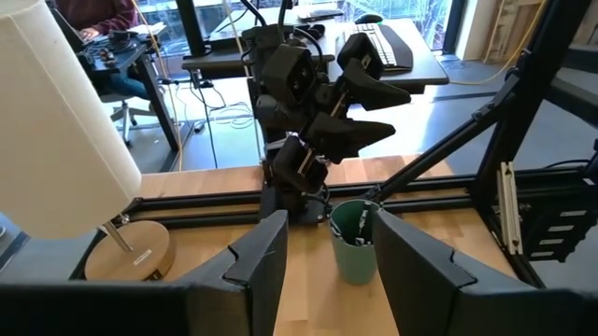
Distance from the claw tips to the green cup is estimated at 325 mm.
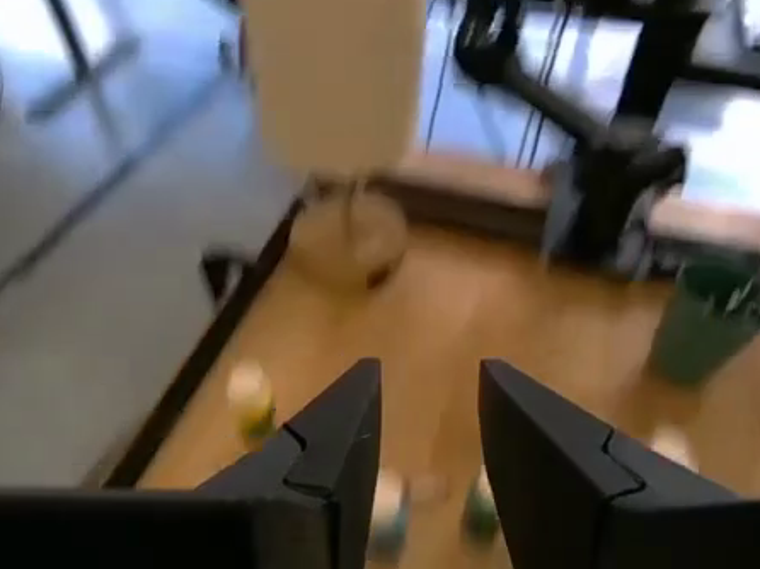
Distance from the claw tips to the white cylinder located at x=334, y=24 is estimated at 368 mm.
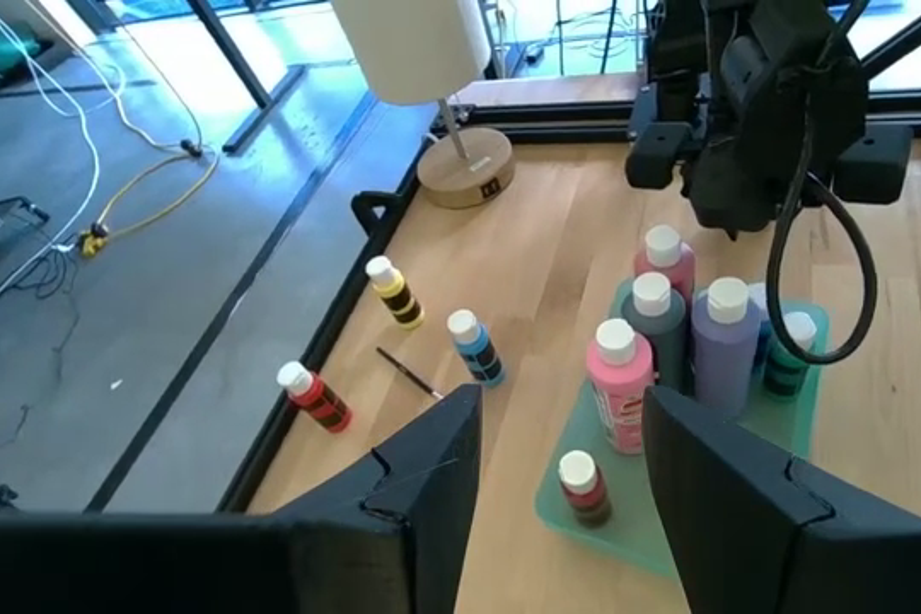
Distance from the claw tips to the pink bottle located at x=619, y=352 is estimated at 288 mm.
